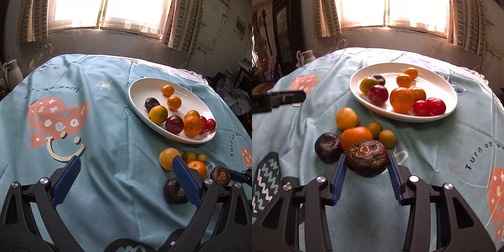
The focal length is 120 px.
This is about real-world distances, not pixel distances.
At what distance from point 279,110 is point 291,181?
208mm

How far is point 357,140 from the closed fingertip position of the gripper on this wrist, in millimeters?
29

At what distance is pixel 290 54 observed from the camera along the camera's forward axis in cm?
104.7

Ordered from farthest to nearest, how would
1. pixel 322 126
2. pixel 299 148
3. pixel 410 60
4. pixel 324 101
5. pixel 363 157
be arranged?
1. pixel 410 60
2. pixel 324 101
3. pixel 322 126
4. pixel 299 148
5. pixel 363 157

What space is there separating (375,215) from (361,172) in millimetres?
63

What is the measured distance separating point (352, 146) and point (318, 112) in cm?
15.3

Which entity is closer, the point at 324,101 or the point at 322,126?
the point at 322,126

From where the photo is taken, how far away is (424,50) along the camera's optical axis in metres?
0.836

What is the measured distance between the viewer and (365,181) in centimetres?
14.2

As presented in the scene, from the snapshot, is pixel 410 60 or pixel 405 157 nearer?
pixel 405 157

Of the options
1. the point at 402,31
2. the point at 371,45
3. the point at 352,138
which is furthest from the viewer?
the point at 371,45

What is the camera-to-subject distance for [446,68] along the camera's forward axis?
40.6 cm

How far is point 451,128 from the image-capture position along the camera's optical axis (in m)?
0.192

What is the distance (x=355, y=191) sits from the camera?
0.432ft

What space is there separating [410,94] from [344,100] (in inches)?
5.57

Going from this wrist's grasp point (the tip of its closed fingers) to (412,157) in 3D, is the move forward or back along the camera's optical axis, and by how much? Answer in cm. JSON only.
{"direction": "forward", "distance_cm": 2.9}

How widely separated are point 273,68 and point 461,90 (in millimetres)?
2114

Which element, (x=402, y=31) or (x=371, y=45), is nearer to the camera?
(x=402, y=31)

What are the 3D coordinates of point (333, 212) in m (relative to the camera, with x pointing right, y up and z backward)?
(-0.051, -0.106, -0.109)

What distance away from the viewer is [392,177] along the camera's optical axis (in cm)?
9.1

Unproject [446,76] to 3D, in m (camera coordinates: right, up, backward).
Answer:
(0.217, 0.154, -0.304)

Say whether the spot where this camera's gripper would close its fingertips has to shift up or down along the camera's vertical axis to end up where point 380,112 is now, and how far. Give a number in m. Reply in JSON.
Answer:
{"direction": "up", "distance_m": 0.058}

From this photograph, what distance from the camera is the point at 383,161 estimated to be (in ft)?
0.356

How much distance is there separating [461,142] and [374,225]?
0.185m

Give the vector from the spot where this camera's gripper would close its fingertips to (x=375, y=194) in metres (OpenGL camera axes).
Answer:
(0.008, -0.047, 0.000)

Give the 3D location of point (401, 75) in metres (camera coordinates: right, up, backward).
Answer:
(0.056, 0.120, -0.261)

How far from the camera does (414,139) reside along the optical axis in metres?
0.176
